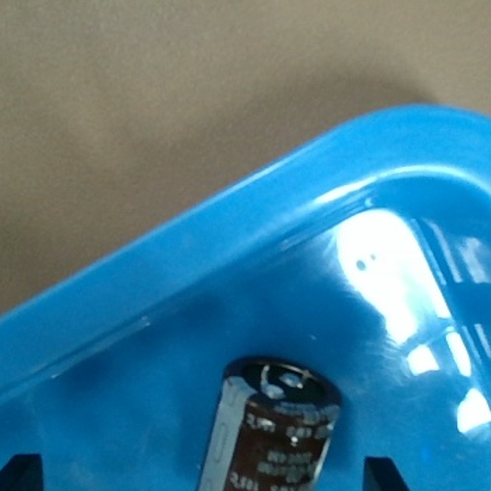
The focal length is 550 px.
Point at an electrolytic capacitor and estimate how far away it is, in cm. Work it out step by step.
Pixel: (265, 466)
Edges: (208, 450), (315, 481)
Size in the image = sqrt((315 - 208)^2 + (481 - 450)^2) = 111 px
Real size ≈ 2.7 cm
Distance from the camera = focal length * real size / size in the image = 550 * 2.7 / 111 = 13.4 cm
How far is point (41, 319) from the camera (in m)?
0.113
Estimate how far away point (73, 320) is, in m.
0.113
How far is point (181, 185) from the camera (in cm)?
13.7
